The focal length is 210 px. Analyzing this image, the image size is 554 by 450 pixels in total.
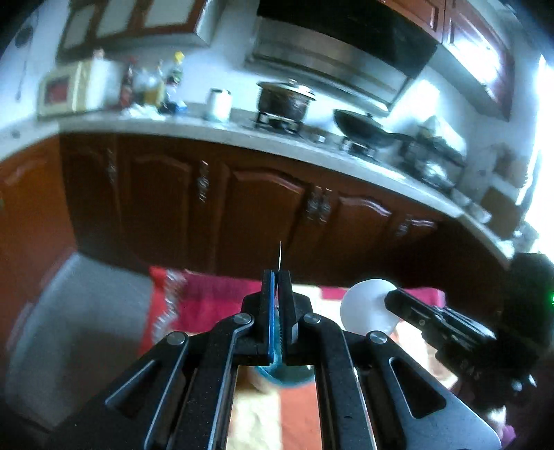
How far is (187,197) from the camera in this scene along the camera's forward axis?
0.729 m

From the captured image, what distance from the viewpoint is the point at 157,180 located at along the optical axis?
0.685 m

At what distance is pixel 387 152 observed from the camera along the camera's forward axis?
1.201 metres

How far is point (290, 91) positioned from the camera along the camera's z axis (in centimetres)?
68.0

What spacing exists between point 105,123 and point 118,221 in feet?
1.432

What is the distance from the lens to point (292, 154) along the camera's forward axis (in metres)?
0.644

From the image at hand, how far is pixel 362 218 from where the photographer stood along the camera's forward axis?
801 mm

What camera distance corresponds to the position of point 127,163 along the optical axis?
63.6cm

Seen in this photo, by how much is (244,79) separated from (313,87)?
38.4 cm

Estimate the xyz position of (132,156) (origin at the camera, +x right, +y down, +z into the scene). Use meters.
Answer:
(-0.518, -0.258, 0.625)

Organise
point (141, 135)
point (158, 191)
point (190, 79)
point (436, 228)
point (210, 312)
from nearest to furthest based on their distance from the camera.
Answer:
point (210, 312)
point (141, 135)
point (158, 191)
point (436, 228)
point (190, 79)

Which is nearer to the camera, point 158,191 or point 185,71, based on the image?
point 158,191

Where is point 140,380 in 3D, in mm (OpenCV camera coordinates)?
(-42, 49, 44)

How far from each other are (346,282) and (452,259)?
1.946 ft

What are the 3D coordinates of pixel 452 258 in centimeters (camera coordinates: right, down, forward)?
(91.3, 15.9, 79.6)

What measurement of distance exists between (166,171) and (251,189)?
31.5 centimetres

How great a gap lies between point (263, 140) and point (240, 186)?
0.182 meters

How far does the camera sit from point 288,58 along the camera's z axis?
851mm

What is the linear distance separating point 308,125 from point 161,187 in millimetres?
856

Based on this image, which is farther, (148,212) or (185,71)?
(185,71)

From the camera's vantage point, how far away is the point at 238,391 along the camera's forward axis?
0.279 m

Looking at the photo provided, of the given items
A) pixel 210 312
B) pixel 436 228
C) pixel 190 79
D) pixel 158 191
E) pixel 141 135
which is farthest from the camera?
pixel 190 79

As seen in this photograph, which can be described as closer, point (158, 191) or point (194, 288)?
point (194, 288)
